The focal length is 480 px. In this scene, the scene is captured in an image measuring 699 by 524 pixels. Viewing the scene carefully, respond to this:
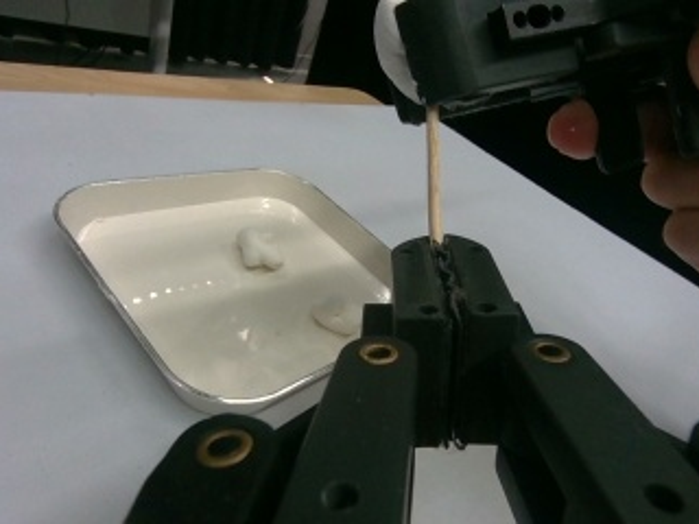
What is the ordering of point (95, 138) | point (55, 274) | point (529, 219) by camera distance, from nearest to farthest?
point (55, 274) → point (95, 138) → point (529, 219)

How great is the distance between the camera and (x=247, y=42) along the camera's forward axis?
7.188 ft

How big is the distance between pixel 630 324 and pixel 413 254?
32.5cm

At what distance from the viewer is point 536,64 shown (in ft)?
0.353

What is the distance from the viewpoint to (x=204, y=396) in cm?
17.3

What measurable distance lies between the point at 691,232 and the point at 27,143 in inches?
13.15

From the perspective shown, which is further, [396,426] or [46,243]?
[46,243]

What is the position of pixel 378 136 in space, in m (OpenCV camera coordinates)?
(0.032, -0.131, 0.494)

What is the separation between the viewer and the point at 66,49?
5.755 ft

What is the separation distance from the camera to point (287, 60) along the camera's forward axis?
2.376 meters

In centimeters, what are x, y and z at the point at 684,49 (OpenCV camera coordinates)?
(8.2, -5.2, 10.9)

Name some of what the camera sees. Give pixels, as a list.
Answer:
- stick (433, 173)
- tray (151, 346)

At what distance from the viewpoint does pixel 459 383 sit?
7.9cm

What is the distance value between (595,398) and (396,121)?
53.4 cm

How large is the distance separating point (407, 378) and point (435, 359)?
1.3 centimetres

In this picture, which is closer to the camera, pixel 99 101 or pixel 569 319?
pixel 569 319

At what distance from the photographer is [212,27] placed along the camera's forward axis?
2059 millimetres

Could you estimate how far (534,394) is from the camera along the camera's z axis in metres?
0.063
